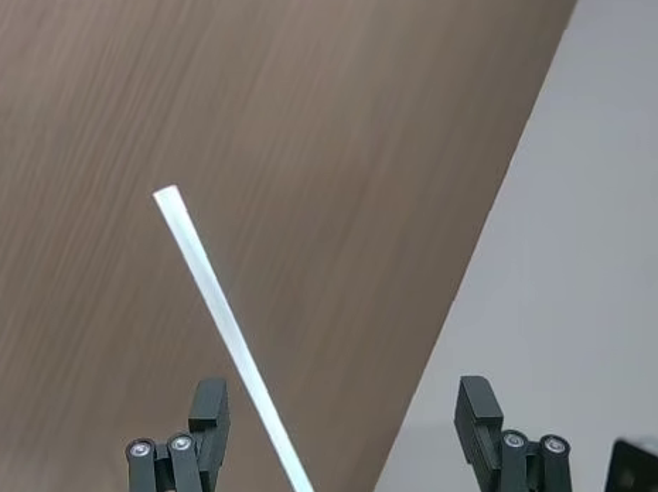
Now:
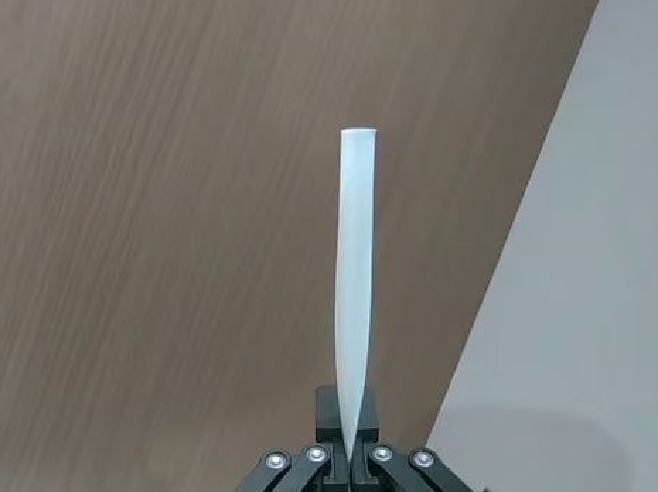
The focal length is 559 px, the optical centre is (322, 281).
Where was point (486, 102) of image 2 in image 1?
[447, 138]
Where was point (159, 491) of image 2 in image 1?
[127, 489]
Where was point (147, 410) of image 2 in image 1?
[120, 411]
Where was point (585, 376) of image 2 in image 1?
[536, 396]
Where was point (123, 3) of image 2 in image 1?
[115, 44]
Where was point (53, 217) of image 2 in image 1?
[42, 228]
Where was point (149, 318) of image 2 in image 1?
[125, 325]
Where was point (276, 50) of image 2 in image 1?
[251, 87]
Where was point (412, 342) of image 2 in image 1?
[375, 359]
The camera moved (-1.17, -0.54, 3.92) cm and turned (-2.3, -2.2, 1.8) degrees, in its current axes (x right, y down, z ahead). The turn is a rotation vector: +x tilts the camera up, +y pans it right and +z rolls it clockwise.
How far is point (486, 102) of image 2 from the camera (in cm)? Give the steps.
In image 1: (447, 138)
Lens distortion: small
Corrected for the turn = (447, 138) rotated by (2.3, 2.2, -1.8) degrees = (466, 108)
Parallax in x = 466 - 486 = -20 px
Pixels from centre = 466 - 322 = 144 px
Depth = (focal length · move right - pixels from centre · move ahead) / parallax = (559 · (-1.17) - 144 · 3.92) / (-20) = (-654.03 - 564.48) / (-20) = -1218.51 / (-20) = 60.9 cm
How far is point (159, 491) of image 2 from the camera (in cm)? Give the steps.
In image 1: (127, 489)
Lens distortion: small
Corrected for the turn = (127, 489) rotated by (2.3, 2.2, -1.8) degrees = (159, 467)
Parallax in y = 467 - 491 = -24 px
Pixels from centre = 467 - 281 = 186 px
Depth = (focal length · move down - pixels from centre · move ahead) / parallax = (559 · (-0.54) - 186 · 3.92) / (-24) = (-301.86 - 729.12) / (-24) = -1030.98 / (-24) = 43.0 cm
